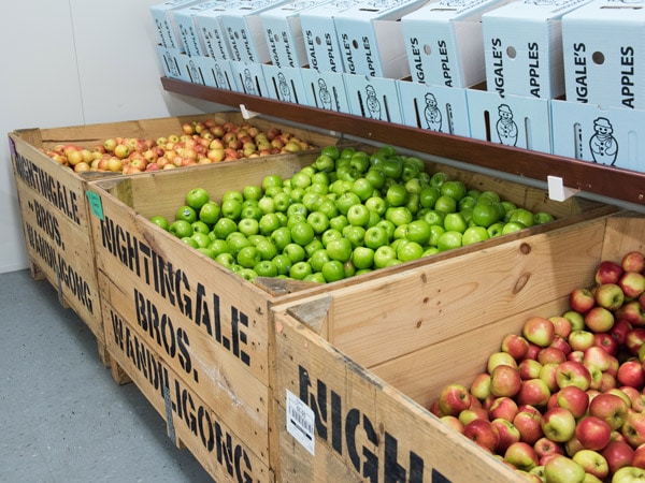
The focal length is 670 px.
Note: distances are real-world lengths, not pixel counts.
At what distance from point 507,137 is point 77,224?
80.6 inches

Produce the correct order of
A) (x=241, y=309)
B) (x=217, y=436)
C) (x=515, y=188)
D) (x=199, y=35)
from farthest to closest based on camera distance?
(x=199, y=35) → (x=515, y=188) → (x=217, y=436) → (x=241, y=309)

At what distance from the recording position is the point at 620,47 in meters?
1.51

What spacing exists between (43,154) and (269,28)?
4.56 ft

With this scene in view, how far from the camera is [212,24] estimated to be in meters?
3.32

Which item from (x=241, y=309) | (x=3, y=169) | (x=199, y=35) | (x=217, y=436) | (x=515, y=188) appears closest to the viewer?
(x=241, y=309)

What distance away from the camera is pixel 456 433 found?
1.13m

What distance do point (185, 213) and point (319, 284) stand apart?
130 centimetres

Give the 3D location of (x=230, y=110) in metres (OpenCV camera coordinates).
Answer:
(-0.64, -0.92, 4.70)

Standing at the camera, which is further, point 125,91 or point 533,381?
point 125,91

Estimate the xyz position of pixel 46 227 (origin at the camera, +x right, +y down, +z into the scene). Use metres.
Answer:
(-1.52, -0.08, 3.68)

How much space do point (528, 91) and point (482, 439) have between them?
0.90 m

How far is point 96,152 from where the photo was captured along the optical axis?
147 inches

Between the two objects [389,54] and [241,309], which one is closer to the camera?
[241,309]

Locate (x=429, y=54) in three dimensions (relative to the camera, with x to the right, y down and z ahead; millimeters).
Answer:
(324, -568, 2029)

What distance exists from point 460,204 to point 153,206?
52.0 inches

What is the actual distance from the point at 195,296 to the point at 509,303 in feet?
3.07

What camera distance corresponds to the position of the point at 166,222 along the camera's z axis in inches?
109

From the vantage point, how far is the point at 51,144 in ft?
13.1

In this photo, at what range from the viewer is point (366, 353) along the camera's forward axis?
1.69m

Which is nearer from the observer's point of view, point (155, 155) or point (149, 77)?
point (155, 155)

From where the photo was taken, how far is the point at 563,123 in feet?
5.61

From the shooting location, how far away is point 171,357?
2326 millimetres
